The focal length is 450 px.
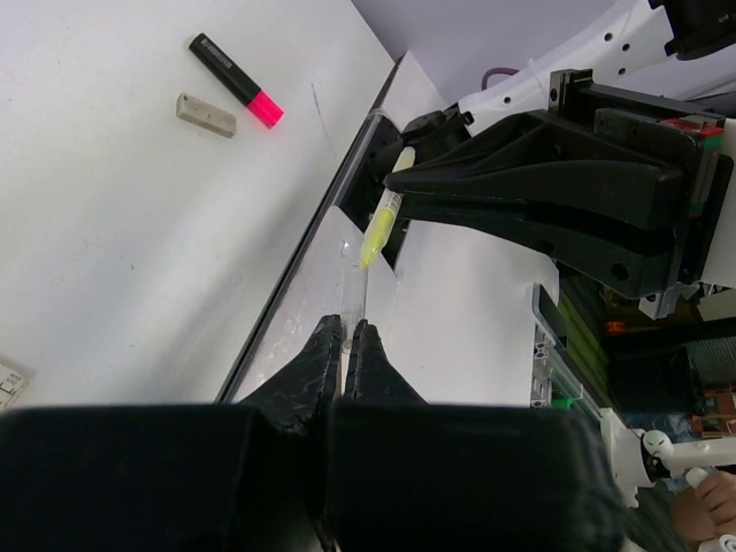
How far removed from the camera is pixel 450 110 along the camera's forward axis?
1.634ft

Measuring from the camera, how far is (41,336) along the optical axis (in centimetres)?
28.4

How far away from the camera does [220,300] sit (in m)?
0.38

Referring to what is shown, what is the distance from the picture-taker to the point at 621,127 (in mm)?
168

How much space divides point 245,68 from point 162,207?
20.0cm

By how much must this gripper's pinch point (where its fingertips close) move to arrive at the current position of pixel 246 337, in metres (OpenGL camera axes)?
(-0.100, -0.033, -0.245)

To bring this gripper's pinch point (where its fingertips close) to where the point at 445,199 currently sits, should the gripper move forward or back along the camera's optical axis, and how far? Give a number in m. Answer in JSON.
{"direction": "forward", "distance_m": 0.059}

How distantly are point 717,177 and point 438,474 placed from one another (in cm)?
17.1

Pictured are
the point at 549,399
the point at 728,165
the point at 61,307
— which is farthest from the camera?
the point at 549,399

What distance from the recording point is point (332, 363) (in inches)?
4.11

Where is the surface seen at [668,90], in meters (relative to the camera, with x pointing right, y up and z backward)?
(0.452, 0.285, -0.671)

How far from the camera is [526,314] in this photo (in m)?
0.86

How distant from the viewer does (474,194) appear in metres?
0.20

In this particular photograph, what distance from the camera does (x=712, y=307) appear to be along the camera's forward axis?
12.475 feet

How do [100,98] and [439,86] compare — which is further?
[439,86]

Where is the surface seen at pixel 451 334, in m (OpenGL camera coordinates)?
(0.119, -0.077, -0.647)

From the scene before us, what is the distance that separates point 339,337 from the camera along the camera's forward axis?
12.7cm

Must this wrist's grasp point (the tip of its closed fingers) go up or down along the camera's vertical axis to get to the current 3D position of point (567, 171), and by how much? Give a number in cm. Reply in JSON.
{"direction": "up", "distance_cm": 5.7}

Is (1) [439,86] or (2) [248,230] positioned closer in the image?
(2) [248,230]

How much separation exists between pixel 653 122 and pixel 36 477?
19.0cm

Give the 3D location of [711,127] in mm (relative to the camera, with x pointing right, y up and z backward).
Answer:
(111, 49, -144)

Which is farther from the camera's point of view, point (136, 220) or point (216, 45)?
point (216, 45)

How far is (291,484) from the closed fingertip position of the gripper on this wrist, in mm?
95

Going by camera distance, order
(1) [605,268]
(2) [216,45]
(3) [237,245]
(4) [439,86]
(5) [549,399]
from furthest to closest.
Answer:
(5) [549,399] > (4) [439,86] > (2) [216,45] > (3) [237,245] > (1) [605,268]

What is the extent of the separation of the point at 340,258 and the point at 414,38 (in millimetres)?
445

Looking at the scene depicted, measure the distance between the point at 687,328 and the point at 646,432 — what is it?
3620 mm

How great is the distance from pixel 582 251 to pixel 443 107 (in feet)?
2.21
